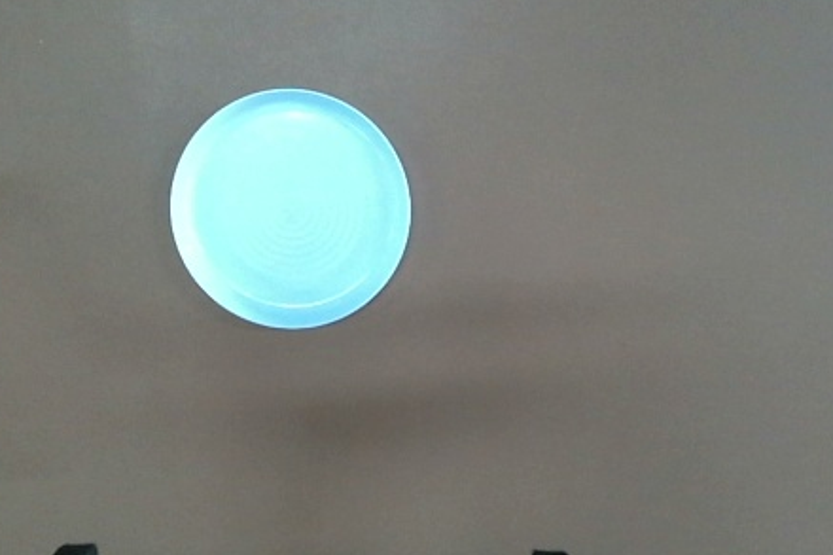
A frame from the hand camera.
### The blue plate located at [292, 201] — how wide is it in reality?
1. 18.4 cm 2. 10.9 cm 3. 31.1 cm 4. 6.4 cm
1. 18.4 cm

